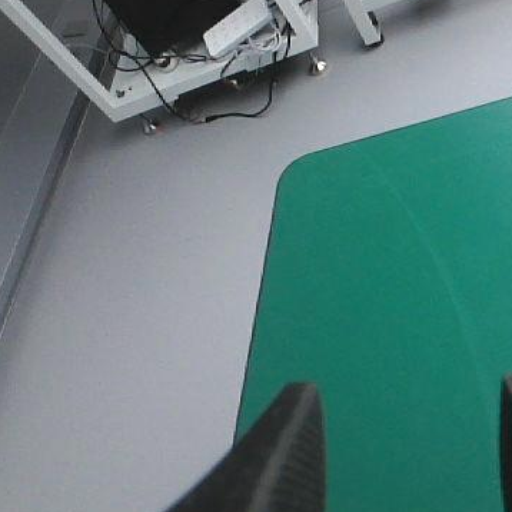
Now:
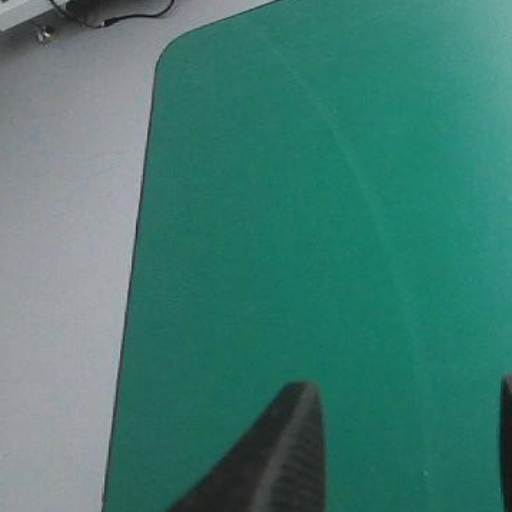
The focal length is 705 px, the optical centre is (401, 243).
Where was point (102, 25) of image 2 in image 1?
[203, 121]
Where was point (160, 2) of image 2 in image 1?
[258, 103]
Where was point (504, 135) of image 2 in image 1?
out of view
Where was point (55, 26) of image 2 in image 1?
[160, 120]
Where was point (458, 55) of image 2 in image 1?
out of view
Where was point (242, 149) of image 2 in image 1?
[349, 257]
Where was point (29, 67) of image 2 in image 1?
[134, 155]
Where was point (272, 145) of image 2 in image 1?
[375, 255]
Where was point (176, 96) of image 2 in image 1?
[294, 207]
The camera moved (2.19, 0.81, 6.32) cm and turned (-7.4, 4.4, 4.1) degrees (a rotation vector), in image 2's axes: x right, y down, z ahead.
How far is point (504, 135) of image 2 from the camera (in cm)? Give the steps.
In image 1: out of view, so can't triangulate
Depth ≈ 40.6 cm
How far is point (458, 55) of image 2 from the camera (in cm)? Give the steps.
In image 1: out of view, so can't triangulate
Depth ≈ 44.6 cm
